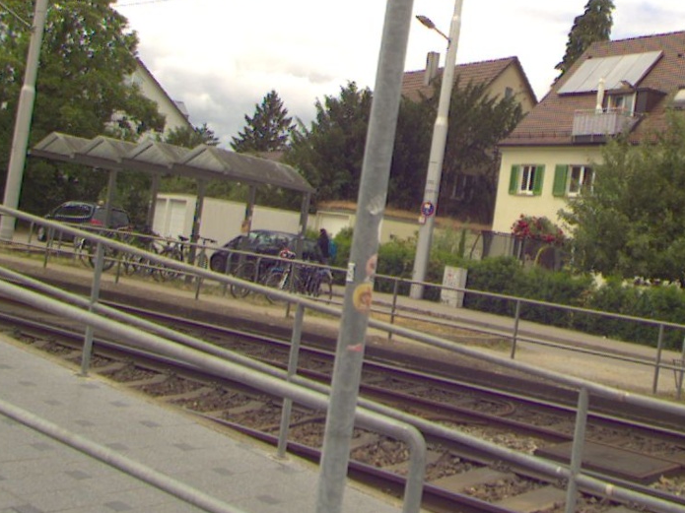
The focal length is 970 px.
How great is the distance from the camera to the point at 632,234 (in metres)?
25.8

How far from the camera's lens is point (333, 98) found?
1742 inches

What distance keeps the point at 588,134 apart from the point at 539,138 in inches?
151

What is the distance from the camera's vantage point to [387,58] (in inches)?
105

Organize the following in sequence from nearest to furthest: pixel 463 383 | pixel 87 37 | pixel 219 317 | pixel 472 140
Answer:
pixel 463 383, pixel 219 317, pixel 472 140, pixel 87 37

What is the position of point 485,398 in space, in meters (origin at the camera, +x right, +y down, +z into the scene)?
(1.71, 1.62, 11.54)

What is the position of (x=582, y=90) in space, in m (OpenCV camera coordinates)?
(10.42, -6.92, 41.21)

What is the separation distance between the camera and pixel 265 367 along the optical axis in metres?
11.7

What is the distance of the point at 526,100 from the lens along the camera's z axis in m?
51.4

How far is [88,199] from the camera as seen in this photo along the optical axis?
52140 mm

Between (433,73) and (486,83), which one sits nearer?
(486,83)

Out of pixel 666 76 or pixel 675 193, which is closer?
pixel 675 193

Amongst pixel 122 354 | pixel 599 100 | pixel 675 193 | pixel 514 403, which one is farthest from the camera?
pixel 599 100

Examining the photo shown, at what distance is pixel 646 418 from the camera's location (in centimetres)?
1088

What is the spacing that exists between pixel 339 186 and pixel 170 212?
24.9ft

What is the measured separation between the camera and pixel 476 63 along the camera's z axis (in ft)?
175

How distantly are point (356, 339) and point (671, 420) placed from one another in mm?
4817

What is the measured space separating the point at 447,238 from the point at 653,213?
1224 centimetres

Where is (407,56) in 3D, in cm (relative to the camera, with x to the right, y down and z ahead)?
(19, -54, 269)

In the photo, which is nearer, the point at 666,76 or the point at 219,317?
the point at 219,317

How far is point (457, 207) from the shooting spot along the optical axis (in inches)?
1874

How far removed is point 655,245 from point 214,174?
1339cm

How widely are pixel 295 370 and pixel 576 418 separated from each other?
10.6 ft
